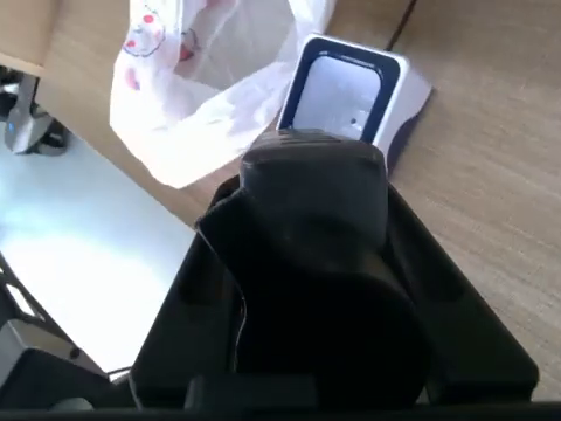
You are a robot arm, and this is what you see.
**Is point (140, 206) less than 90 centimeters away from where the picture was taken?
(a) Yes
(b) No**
b

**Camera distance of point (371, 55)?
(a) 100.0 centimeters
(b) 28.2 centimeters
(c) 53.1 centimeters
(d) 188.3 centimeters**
b

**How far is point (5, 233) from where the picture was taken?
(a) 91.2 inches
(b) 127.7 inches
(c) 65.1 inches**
a

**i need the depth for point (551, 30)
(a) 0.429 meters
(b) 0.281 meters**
b

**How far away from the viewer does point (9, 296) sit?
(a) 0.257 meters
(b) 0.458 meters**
b

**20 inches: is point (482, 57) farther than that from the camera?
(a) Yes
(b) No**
b

